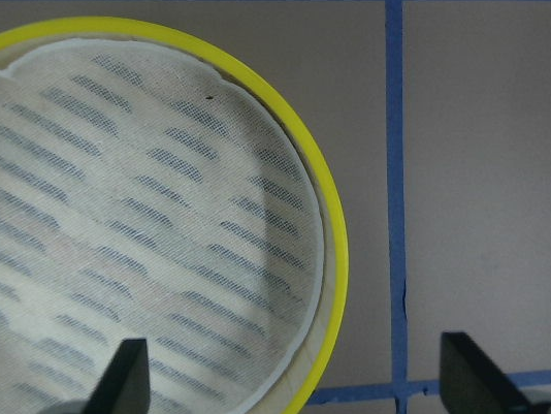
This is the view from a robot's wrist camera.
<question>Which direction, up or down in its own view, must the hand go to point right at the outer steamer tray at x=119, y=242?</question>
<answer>up</answer>
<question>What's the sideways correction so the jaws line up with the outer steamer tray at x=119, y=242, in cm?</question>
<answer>left by 8.3</answer>
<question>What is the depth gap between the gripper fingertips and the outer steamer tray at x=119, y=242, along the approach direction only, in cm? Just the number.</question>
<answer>8.9</answer>
